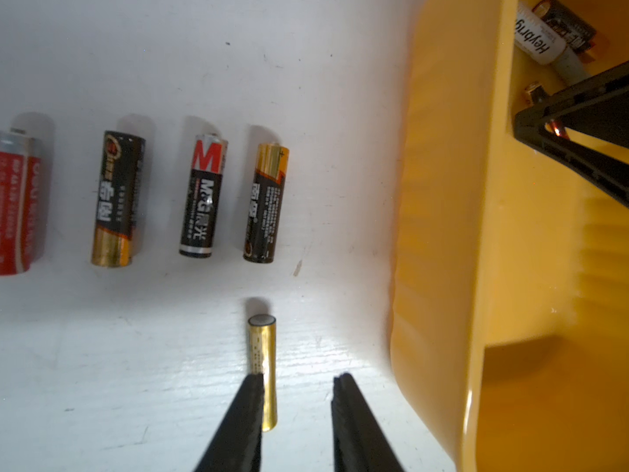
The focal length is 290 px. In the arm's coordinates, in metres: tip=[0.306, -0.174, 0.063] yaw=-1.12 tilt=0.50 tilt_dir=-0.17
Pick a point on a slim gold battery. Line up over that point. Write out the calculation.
Slim gold battery: at (262, 352)
Going straight down, the gripper lands at: (275, 333)
Gap right in the picture ≈ -0.007 m
Gap up in the picture ≈ -0.007 m
Picture right, in the arm's axes = (cos(yaw), sin(yaw)) = (cos(-1.12), sin(-1.12)) = (0.436, -0.900)
Picture up, in the arm's axes = (-sin(yaw), cos(yaw)) = (0.900, 0.436)
Move = gap right * picture right + gap up * picture up = -0.007 * (0.436, -0.900) + (-0.007) * (0.900, 0.436) = (-0.009, 0.003) m
Goal = tip + move = (0.306, -0.174) + (-0.009, 0.003) = (0.297, -0.171) m
Distance to move = sqrt((-0.009)^2 + 0.003^2) = 0.009 m
Lined up already (within 0.02 m)? 0.009 < 0.02, so yes
